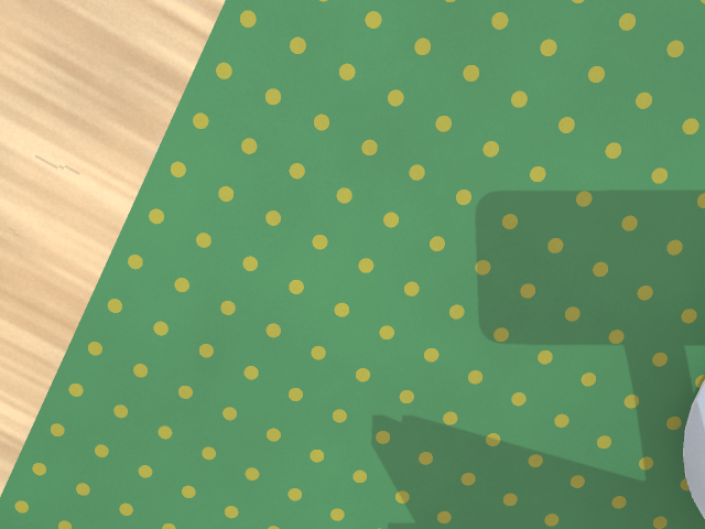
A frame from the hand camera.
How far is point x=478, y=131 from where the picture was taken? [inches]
6.8 inches
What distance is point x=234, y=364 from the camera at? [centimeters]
18.5 centimeters
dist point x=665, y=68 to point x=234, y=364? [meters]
0.141 meters
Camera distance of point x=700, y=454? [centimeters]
18.2 centimeters
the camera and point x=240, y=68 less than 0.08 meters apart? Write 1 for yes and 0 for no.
0
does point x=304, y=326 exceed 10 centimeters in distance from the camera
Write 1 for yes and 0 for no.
1
